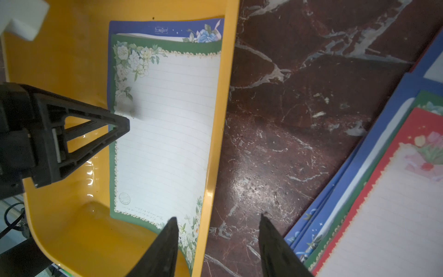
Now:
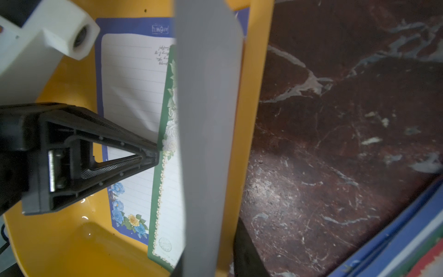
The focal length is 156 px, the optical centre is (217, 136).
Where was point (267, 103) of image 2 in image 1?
[246, 88]
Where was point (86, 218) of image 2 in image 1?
[91, 196]
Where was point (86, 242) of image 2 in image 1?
[90, 218]
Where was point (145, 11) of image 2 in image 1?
[153, 18]
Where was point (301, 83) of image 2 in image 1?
[269, 73]
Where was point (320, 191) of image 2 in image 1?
[286, 155]
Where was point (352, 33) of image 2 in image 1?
[302, 38]
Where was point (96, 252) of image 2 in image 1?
[99, 226]
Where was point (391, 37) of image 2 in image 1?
[326, 41]
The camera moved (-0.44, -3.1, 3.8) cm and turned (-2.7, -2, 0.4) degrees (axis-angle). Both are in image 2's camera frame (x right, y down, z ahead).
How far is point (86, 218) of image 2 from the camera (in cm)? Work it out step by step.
In image 1: (91, 196)
Lens distortion: small, but non-square pixels can throw off triangulation
Depth by eye ≈ 23.3 cm
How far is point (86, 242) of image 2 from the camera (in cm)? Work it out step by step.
In image 1: (90, 218)
Lens distortion: small, but non-square pixels can throw off triangulation
Depth by eye ≈ 22.7 cm
